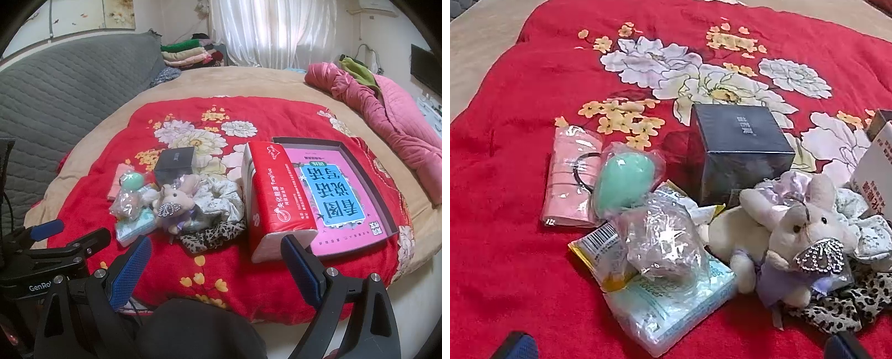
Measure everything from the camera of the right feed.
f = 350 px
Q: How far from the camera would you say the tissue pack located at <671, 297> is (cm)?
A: That's 20.3 cm.
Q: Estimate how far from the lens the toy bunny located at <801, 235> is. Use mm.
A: The camera is 189 mm from the toy bunny located at <801, 235>.
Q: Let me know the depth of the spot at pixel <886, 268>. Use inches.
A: About 8.4 in from the camera.
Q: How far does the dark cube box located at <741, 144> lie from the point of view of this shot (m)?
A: Somewhere near 0.266 m.
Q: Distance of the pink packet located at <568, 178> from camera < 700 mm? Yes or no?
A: Yes.
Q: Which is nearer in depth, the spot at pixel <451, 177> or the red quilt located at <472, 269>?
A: Going with the red quilt located at <472, 269>.
